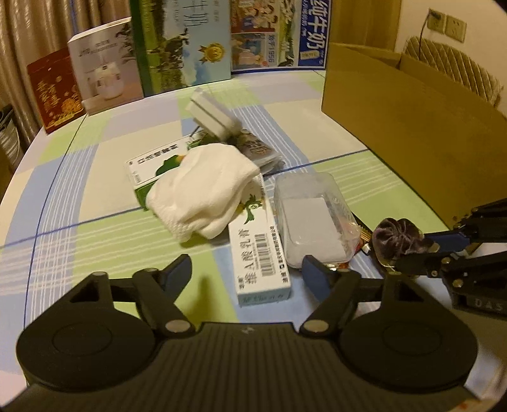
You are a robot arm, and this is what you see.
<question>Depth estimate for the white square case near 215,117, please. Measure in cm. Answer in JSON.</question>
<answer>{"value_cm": 22.3}</answer>
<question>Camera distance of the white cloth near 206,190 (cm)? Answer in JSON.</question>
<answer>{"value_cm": 19.0}</answer>
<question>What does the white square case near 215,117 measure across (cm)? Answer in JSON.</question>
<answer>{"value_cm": 3.2}</answer>
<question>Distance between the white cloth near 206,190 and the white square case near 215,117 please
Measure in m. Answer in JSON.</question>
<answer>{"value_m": 0.081}</answer>
